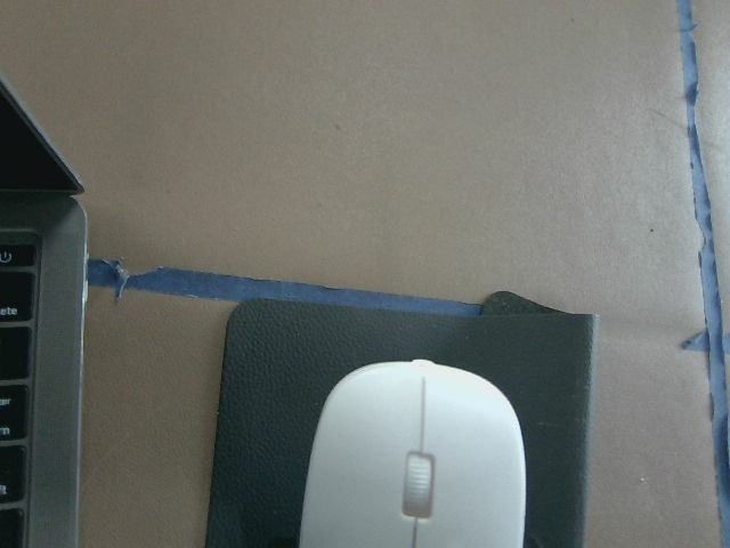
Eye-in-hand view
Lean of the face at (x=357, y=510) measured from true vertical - 60 deg
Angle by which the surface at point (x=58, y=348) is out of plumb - 90 deg
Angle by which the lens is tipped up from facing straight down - 20 deg
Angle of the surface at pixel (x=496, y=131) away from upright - 90 deg
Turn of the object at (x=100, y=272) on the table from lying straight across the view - 4 deg
